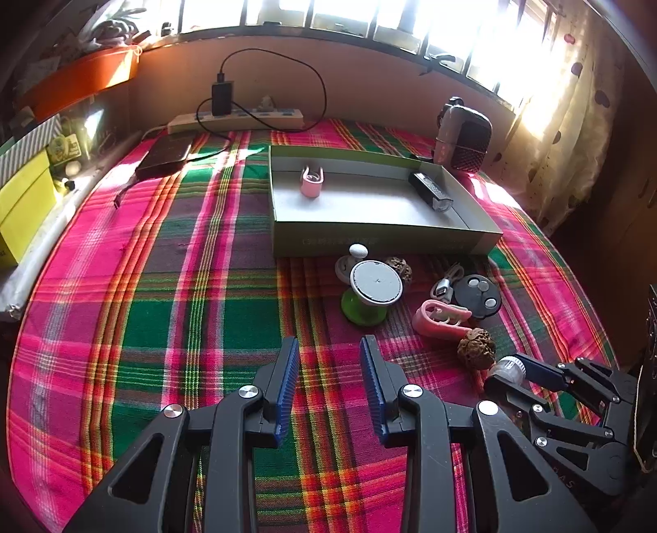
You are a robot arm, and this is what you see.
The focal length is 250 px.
Input: What's the distance to point column 138, row 280 from the camera position? Answer in a sentence.
Output: Measured from the camera, point column 138, row 280 is 157 millimeters away.
Input: depth of point column 465, row 419
Answer in a sentence.
Output: Point column 465, row 419 has a depth from the camera of 65 millimeters.
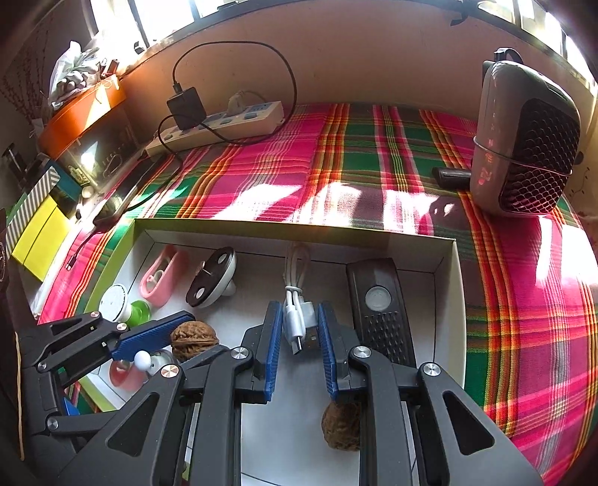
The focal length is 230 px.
Input: What's the distance to point column 281, row 121 from the camera position? Answer in a sentence.
Output: Measured from the camera, point column 281, row 121 is 299 millimeters away.
Input: depth of point column 227, row 148
Answer in a sentence.
Output: Point column 227, row 148 has a depth from the camera of 281 millimeters.
